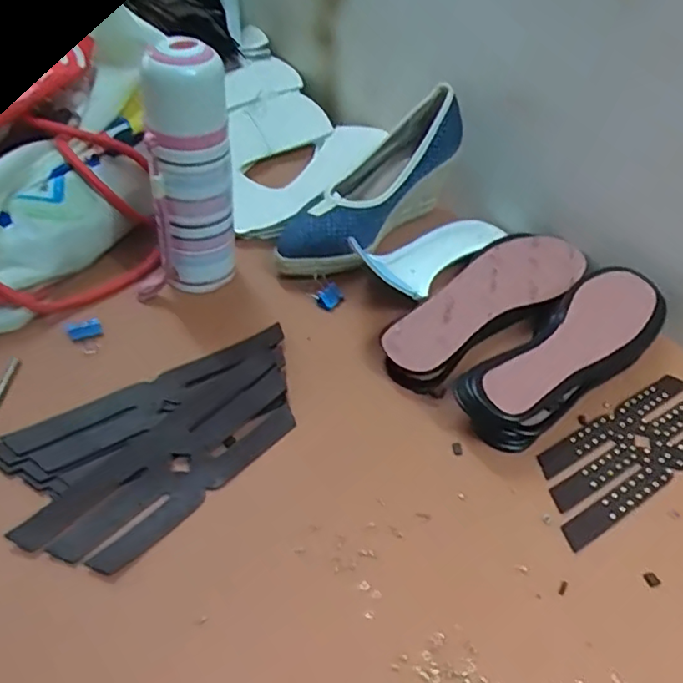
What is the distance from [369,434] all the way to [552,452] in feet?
0.459

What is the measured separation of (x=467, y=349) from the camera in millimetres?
521

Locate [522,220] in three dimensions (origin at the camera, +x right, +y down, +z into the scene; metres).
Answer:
(0.190, -0.127, 0.655)

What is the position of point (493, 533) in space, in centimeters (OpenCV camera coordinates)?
(10.3, 13.1, 42.5)

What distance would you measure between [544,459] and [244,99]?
0.475 metres

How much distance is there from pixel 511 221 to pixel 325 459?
35.6 cm

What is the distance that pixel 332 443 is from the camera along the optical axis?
45.3 cm

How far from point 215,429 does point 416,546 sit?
16.6 cm

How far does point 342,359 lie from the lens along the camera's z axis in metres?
0.503

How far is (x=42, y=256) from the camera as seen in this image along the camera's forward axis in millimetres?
510

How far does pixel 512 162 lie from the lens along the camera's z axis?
2.107 ft

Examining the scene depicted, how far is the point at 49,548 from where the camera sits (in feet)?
1.281

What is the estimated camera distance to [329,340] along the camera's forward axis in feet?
1.684

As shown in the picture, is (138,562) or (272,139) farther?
(272,139)

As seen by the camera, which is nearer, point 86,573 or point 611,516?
point 86,573

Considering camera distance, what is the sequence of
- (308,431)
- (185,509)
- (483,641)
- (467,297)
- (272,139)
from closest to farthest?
(483,641), (185,509), (308,431), (467,297), (272,139)

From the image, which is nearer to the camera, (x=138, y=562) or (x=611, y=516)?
(x=138, y=562)

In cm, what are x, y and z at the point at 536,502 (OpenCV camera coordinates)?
(13.9, 11.4, 44.5)

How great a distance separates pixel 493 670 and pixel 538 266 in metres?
0.351

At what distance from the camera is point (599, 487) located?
1.491 feet

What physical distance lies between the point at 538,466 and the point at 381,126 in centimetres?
45.2

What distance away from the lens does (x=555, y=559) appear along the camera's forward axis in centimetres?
41.6

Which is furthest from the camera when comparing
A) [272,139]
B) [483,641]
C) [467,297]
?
[272,139]
